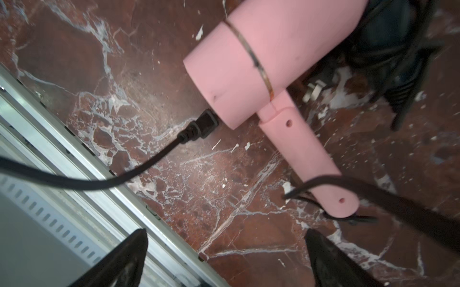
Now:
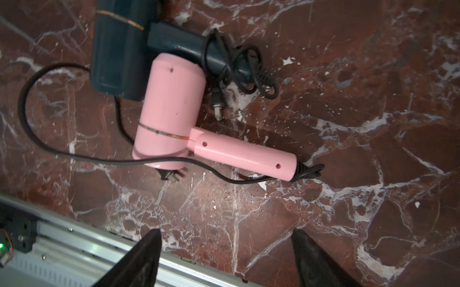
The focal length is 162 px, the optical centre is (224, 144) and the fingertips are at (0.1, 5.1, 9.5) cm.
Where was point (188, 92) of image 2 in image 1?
[327, 40]
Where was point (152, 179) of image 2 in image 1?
[169, 106]
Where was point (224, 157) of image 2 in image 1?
[294, 153]
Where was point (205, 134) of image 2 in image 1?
[294, 110]
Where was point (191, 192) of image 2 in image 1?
[208, 155]
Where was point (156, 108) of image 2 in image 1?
[281, 24]
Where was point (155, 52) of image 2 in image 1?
out of view
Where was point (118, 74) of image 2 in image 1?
out of view
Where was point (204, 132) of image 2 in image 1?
[294, 108]
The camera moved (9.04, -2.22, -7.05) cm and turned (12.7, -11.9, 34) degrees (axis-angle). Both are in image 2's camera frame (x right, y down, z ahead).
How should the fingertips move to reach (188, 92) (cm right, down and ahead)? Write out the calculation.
Match in image 1: (327, 40)
Lens distortion: small
With the camera's turn undone = (327, 40) rotated by (-12.7, 11.9, -34) degrees = (291, 30)
Disparity in x = 291 - 188 = 103 px
Pixels from centre = 291 - 224 = 67 px
Depth = (focal length * move right - pixels from centre * move ahead) / disparity = (162 * 9.04 - 67 * (-7.05)) / 103 = (1464.48 - (-472.35)) / 103 = 1936.83 / 103 = 18.8 cm
Right of the camera: about -4.2 cm
Down from the camera: about -5.6 cm
From the fingertips = (right, down, depth) - fingertips = (-4.2, -5.6, 18.8) - (0.1, 5.1, 9.5) = (-4.3, -10.7, 9.3) cm
If I closed now, would that point be between the fingertips? no
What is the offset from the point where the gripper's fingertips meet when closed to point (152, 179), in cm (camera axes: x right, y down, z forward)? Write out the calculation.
Match in image 1: (169, 106)
Lens distortion: small
With the camera's turn undone = (169, 106) rotated by (-12.7, 11.9, -34) degrees = (202, 167)
Disparity in x = 202 - 152 = 50 px
Pixels from centre = 202 - 224 = -22 px
Depth = (focal length * move right - pixels from centre * move ahead) / disparity = (162 * 9.04 - (-22) * (-7.05)) / 50 = (1464.48 - 155.1) / 50 = 1309.38 / 50 = 26.2 cm
Right of the camera: about -11.7 cm
Down from the camera: about 5.2 cm
From the fingertips = (right, down, depth) - fingertips = (-11.7, 5.2, 26.2) - (0.1, 5.1, 9.5) = (-11.8, 0.1, 16.7) cm
If I closed now, would that point be between the fingertips? no
